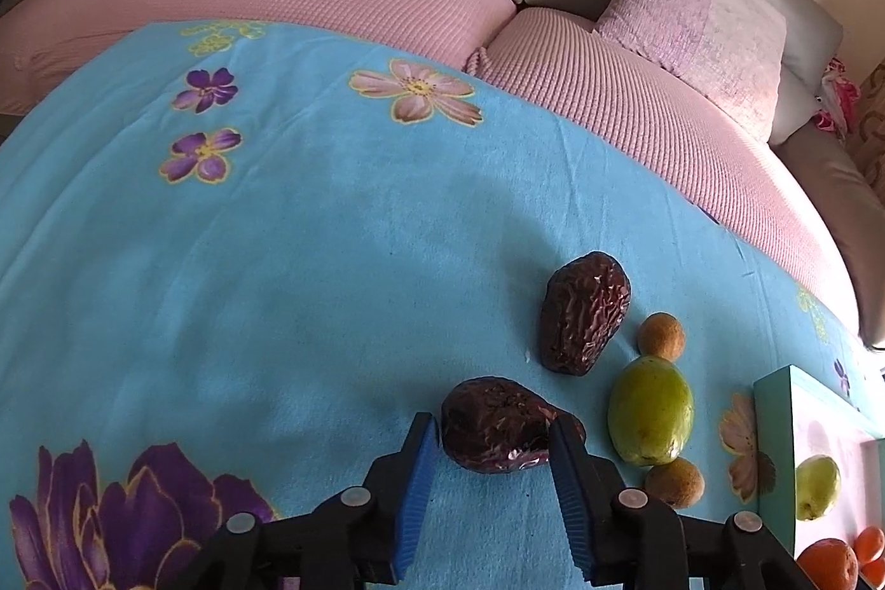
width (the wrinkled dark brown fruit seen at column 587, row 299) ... 0.035 m
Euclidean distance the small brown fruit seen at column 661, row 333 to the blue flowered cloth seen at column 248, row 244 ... 0.191 m
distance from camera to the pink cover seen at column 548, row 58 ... 0.355 m
